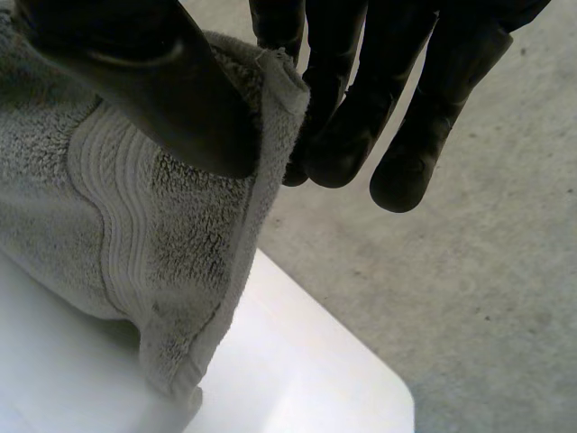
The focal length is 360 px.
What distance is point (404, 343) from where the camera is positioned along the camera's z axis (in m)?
0.719

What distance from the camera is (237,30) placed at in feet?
2.489

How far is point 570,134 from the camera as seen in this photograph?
58.6 centimetres

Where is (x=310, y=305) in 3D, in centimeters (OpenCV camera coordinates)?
(5.2, 19.0, 73.6)

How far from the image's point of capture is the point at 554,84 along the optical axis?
58.4 centimetres

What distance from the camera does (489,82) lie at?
2.019 ft

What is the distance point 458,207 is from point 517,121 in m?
0.175

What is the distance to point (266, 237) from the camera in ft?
2.600

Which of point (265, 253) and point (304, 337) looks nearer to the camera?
point (304, 337)

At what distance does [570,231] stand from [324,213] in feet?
1.417

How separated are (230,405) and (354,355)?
34.1 centimetres

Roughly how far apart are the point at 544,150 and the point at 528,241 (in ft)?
0.524

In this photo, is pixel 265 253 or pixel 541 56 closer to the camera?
pixel 541 56

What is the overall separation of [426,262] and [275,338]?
0.332 m

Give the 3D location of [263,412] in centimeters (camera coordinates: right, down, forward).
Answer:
(-2.6, 24.1, 42.7)

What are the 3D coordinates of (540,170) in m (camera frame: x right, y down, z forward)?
(0.440, -0.075, 0.606)

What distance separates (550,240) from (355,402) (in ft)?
1.430

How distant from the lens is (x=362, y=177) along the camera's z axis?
27.90 inches

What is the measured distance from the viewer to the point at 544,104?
0.592m

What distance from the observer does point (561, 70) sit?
579 mm
